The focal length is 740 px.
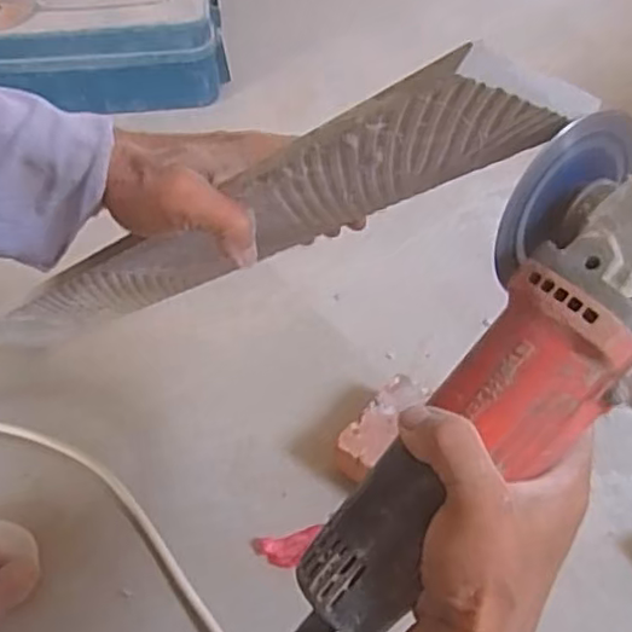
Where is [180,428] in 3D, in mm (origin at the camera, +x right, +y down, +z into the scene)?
(-126, 106, 700)

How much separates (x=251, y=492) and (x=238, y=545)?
0.162ft

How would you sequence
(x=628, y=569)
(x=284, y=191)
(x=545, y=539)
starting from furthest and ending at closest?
(x=628, y=569) → (x=284, y=191) → (x=545, y=539)

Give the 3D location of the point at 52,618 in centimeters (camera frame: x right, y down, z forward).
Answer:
(-21.4, 24.7, 60.7)

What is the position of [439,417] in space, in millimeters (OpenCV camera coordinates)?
(53, 44, 310)

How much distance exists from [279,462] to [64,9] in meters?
0.60

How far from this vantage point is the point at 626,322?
300 millimetres

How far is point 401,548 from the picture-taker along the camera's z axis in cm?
31.6

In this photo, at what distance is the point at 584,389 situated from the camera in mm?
307

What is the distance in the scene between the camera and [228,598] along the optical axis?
0.60 m

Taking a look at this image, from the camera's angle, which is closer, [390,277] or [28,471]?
[28,471]

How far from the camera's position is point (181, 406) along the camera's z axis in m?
0.71

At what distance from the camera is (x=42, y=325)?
661mm

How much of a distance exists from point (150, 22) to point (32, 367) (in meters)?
0.42

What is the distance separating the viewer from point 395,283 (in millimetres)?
785

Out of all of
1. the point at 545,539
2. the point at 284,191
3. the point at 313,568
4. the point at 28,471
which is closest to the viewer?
the point at 545,539

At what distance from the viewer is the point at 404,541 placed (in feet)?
1.04

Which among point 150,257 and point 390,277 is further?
point 390,277

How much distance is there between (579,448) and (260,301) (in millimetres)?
473

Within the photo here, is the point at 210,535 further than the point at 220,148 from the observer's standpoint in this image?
Yes

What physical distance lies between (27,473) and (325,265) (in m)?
0.35

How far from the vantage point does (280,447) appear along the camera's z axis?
26.69 inches

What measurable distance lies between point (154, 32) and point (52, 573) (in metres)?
0.60
